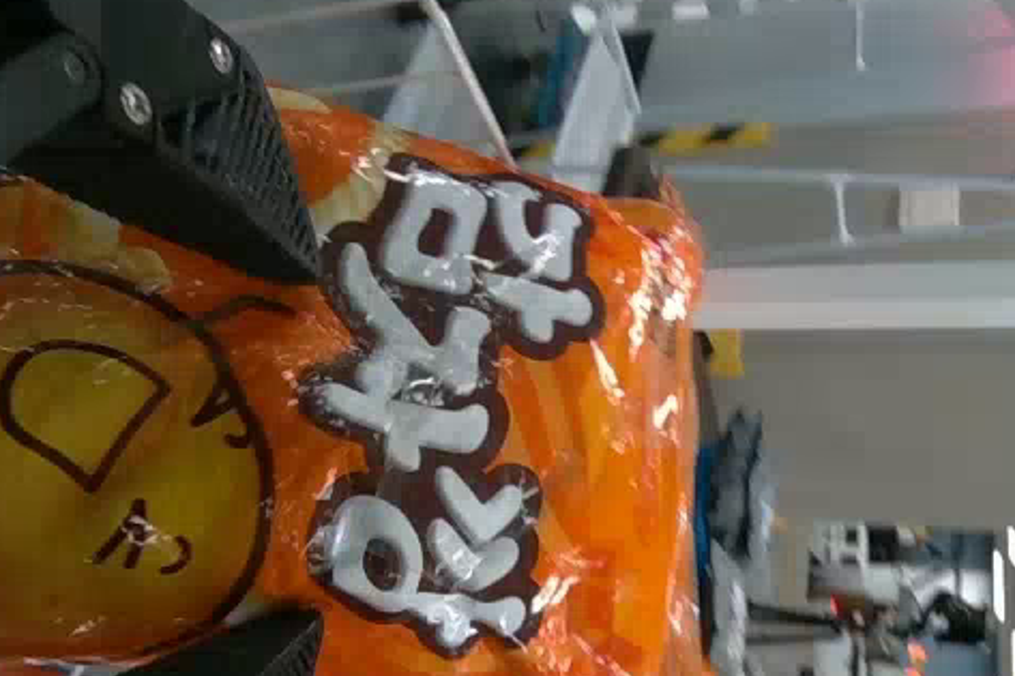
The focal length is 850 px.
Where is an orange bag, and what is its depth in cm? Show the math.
Position in the image: (436, 447)
Opposite edges: (307, 601), (371, 121)
Size in pixels = sqrt((371 - 307)^2 + (601 - 121)^2) = 484 px
Real size: about 10.9 cm
Distance = focal length * real size / size in pixels = 850 * 10.9 / 484 = 19.1 cm
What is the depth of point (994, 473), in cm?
184.7
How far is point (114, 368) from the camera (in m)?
0.164
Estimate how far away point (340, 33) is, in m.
1.842
